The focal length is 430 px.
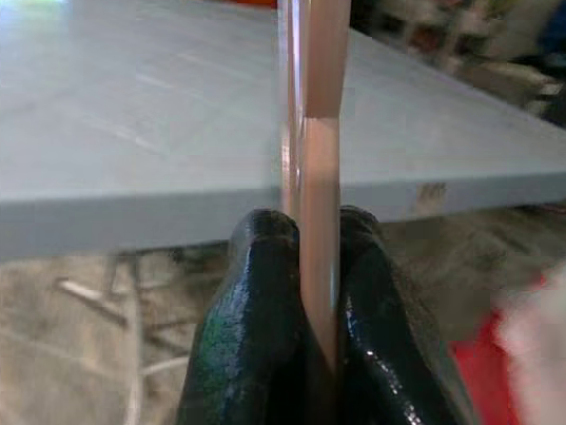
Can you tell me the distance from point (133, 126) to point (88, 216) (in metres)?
0.089

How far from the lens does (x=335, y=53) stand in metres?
0.069

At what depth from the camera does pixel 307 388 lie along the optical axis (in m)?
0.062

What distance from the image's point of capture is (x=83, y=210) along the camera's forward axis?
8.60 inches

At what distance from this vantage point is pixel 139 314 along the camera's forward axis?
2.484 feet

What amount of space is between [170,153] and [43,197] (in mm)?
81

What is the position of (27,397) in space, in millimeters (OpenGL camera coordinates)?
(-515, -372, -857)

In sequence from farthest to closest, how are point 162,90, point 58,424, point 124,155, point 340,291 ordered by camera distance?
point 58,424
point 162,90
point 124,155
point 340,291

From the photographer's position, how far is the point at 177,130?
11.75 inches

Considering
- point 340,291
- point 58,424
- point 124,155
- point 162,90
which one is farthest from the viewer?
point 58,424

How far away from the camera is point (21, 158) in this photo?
8.65 inches

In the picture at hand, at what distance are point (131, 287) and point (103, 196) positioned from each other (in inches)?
21.98

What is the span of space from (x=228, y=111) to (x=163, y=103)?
0.052 metres

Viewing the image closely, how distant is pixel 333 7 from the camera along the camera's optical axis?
0.067 metres

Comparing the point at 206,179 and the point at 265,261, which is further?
the point at 206,179

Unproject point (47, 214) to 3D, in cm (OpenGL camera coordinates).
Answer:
(-11.7, -0.1, -21.0)

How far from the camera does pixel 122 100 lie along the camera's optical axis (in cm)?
32.3

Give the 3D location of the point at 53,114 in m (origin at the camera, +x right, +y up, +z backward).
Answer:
(-0.151, 0.065, -0.276)

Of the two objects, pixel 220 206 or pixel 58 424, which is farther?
pixel 58 424

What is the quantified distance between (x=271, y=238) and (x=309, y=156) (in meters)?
0.016

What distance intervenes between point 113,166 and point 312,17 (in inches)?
7.70

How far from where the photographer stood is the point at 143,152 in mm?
258
